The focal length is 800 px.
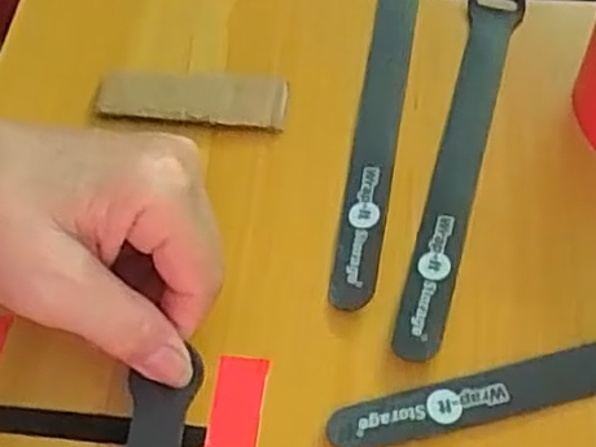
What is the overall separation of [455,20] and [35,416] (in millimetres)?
263

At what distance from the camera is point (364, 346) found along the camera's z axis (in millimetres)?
308

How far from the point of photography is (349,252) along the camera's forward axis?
32.9 centimetres

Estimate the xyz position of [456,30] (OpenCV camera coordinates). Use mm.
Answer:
(80, -97, 394)

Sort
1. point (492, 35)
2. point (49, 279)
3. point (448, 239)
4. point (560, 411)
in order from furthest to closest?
point (492, 35)
point (448, 239)
point (560, 411)
point (49, 279)

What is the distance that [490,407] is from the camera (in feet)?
0.961

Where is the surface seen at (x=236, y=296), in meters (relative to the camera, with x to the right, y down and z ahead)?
(-0.024, 0.029, 0.326)

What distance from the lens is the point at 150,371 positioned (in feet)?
0.954

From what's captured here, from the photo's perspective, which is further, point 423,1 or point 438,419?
point 423,1

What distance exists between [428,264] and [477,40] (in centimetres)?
12.7

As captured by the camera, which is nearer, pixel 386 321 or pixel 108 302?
pixel 108 302

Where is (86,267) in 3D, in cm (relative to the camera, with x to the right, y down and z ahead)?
(-6.8, 1.4, 26.6)

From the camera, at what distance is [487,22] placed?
38.7 cm

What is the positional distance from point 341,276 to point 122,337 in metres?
0.091

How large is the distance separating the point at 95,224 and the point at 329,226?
110 mm

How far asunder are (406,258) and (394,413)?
0.061 meters

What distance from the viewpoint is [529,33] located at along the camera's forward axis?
39.3 centimetres

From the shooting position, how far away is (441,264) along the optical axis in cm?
32.2

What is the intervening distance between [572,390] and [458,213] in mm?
85

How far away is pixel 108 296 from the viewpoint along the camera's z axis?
0.270 m

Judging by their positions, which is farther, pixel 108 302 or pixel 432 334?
pixel 432 334

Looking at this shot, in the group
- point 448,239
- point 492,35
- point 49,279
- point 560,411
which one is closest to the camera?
point 49,279

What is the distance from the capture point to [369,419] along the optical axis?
29.2 cm
